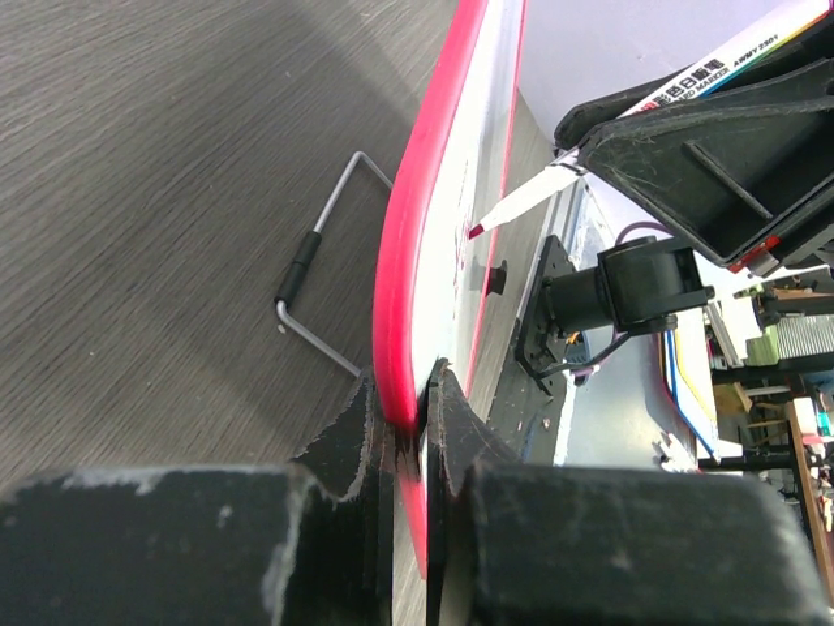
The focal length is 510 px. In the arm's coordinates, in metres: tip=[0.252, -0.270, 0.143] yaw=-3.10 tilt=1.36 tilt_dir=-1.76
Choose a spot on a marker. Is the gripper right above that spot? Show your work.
Marker: at (739, 51)
Where the gripper would land: (194, 430)
Offset right in the picture ≈ 0.053 m
Offset up in the picture ≈ 0.101 m
Picture right, in the arm's axes = (cos(yaw), sin(yaw)) = (cos(-3.10), sin(-3.10)) = (-0.999, -0.042)
Picture up, in the arm's axes = (-sin(yaw), cos(yaw)) = (0.042, -0.999)
Move = offset right × picture right + offset up × picture up = 0.053 × (-0.999, -0.042) + 0.101 × (0.042, -0.999) = (-0.049, -0.103) m
New position = tip + move = (0.252, -0.270) + (-0.049, -0.103) = (0.203, -0.373) m
Distance to move = √((-0.049)² + (-0.103)²) = 0.114 m
Lined up (within 0.02 m)? 0.114 ≥ 0.02, so no
